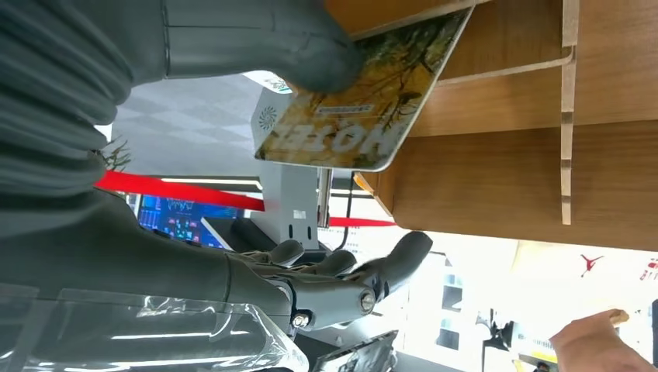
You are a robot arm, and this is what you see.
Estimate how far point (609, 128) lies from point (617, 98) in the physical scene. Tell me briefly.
Roughly 2.4cm in a straight line.
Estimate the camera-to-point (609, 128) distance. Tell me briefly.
About 18.5cm.
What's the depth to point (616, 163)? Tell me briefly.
The camera is 17.9cm from point (616, 163).
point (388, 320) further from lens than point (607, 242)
yes
